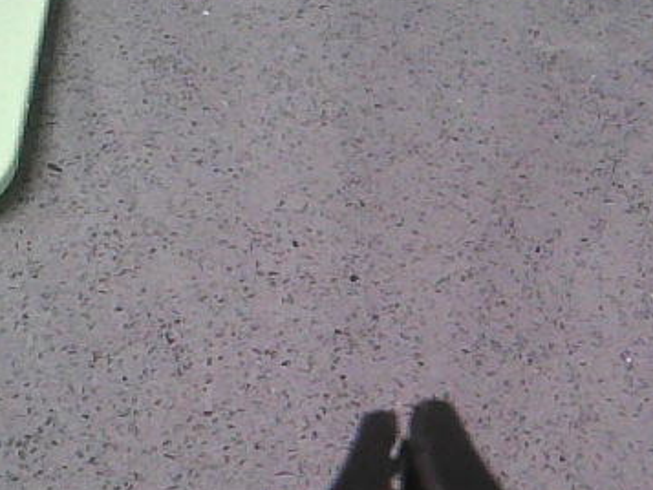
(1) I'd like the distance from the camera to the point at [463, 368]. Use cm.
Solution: Approximately 30.8 cm.
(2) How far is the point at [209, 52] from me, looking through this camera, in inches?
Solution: Approximately 16.1 in.
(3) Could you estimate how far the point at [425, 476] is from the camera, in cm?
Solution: Approximately 9.3 cm.
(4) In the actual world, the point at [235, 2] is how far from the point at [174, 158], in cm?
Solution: Approximately 10.6 cm.
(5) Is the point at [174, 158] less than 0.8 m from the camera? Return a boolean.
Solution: True
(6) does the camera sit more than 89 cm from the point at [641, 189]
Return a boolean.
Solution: False
